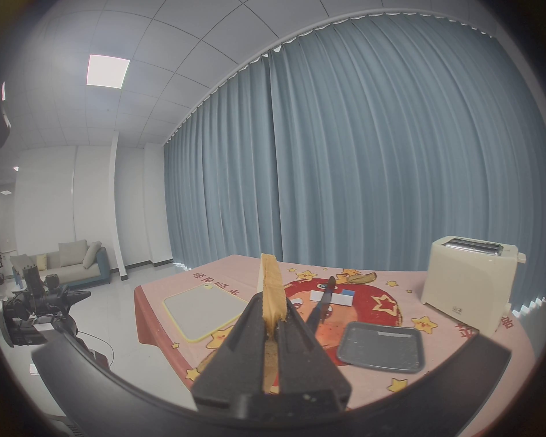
camera proximity the surface at <176, 256> vs the surface at <202, 256>: The surface at <202, 256>.
distance camera to the surface at <273, 252>: 1.3 m.
the surface at <203, 263> depth: 2.2 m.
the surface at <280, 241> depth estimate: 1.3 m.
the surface at <242, 104> camera range: 1.4 m.
